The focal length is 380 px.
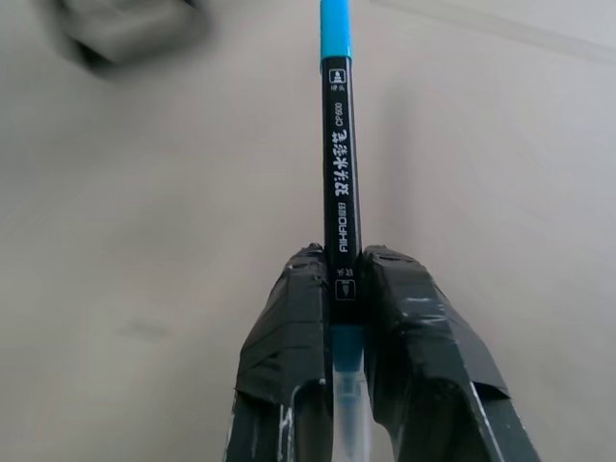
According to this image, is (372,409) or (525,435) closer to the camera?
(525,435)

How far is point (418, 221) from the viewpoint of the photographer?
12.9 centimetres

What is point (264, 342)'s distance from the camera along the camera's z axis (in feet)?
0.205

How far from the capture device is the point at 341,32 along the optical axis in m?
0.107

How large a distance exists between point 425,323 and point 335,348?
0.096 ft

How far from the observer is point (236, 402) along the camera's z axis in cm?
5.6

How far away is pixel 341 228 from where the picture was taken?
91 mm

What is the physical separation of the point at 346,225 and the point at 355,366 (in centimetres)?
3.2

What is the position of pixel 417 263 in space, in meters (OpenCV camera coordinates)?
(0.025, 0.007, 0.081)

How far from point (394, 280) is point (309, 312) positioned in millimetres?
19

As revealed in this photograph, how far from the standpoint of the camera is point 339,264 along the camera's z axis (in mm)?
89

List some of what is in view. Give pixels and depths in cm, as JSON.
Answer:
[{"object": "slim black pen", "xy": [340, 172], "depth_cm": 9.3}]

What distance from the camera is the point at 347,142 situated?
0.310ft

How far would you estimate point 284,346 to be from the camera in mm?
60

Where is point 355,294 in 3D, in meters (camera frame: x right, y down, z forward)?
(0.012, 0.014, 0.087)
